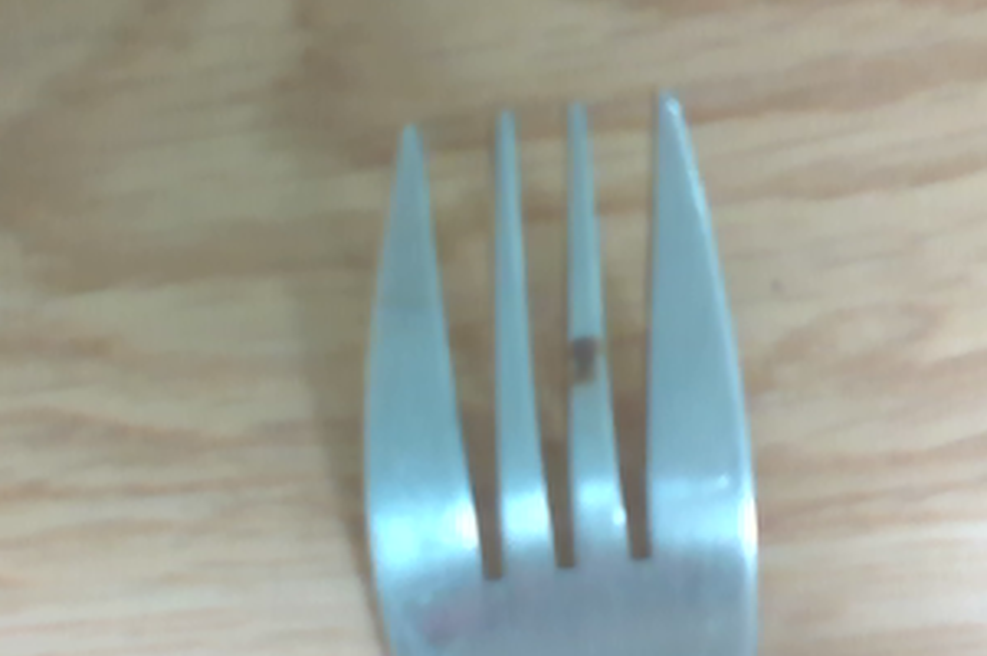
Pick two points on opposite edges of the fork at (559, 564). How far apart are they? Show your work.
Actual size ≈ 2.7 cm
Endpoints: (373, 574), (753, 555)
Size in pixels = √((753 - 373)² + (574 - 555)²) = 380 px
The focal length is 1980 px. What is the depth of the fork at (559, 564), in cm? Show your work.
Distance = focal length × actual size / size in pixels = 1980 × 2.7 / 380 = 14.1 cm
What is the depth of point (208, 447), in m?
0.145
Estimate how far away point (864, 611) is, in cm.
14.5
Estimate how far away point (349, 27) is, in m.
0.146
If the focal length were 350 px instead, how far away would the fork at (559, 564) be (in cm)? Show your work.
Distance = focal length × actual size / size in pixels = 350 × 2.7 / 380 = 2.5 cm
